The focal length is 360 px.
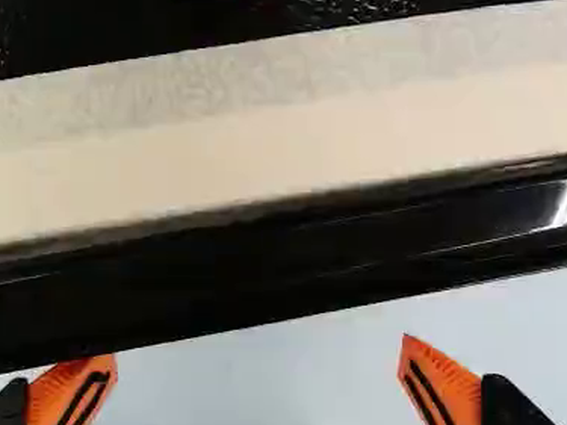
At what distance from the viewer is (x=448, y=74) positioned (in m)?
0.13

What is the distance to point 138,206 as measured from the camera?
0.12m

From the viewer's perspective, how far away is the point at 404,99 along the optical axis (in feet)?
0.42

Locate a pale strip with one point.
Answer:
(210, 129)

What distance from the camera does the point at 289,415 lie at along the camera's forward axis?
0.88 m

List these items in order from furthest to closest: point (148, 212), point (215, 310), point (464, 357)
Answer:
point (464, 357)
point (215, 310)
point (148, 212)

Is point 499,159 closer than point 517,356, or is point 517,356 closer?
point 499,159

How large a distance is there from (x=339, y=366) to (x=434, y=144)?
893 mm

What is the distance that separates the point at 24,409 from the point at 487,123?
186 millimetres

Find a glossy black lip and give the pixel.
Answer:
(256, 257)

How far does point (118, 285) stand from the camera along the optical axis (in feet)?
0.43

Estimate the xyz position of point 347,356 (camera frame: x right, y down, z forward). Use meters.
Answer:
(0.166, 0.374, 0.913)

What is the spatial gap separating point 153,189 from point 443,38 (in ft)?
0.35

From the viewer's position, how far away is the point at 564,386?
977 millimetres

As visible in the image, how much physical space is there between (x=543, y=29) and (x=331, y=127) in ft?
0.26

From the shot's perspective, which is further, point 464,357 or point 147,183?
point 464,357

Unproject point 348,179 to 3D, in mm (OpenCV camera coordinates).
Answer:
(21, -10, 124)

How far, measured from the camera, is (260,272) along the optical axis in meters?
0.14

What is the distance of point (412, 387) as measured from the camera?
16.1cm
